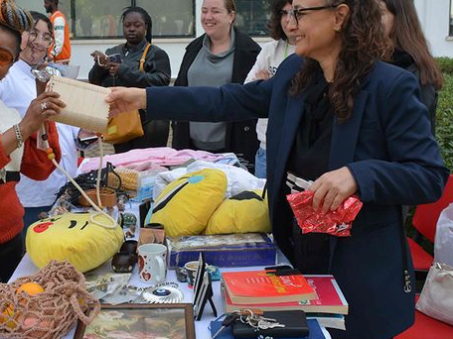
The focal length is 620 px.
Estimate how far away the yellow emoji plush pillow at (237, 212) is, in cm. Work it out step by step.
Edges: (205, 228), (270, 225)
Real span ≈ 24.3 cm
Span in the image = √((270 − 205)² + (228 − 225)²) = 65 px
Distance = focal length × real span ÷ span in the image = 620 × 24.3 ÷ 65 = 231.8 cm
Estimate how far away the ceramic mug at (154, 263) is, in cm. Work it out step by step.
Edges: (152, 243), (152, 284)
Real span ≈ 14.0 cm
Span in the image = 284 − 243 = 41 px
Distance = focal length × real span ÷ span in the image = 620 × 14.0 ÷ 41 = 211.7 cm
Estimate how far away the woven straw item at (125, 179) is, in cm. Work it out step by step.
Edges: (108, 179), (139, 179)
Real span ≈ 15.7 cm
Span in the image = 139 − 108 = 31 px
Distance = focal length × real span ÷ span in the image = 620 × 15.7 ÷ 31 = 314.0 cm
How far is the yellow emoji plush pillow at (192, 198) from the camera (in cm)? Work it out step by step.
Edges: (210, 168), (166, 236)
Real span ≈ 31.0 cm
Span in the image = √((210 − 166)² + (236 − 168)²) = 81 px
Distance = focal length × real span ÷ span in the image = 620 × 31.0 ÷ 81 = 237.3 cm
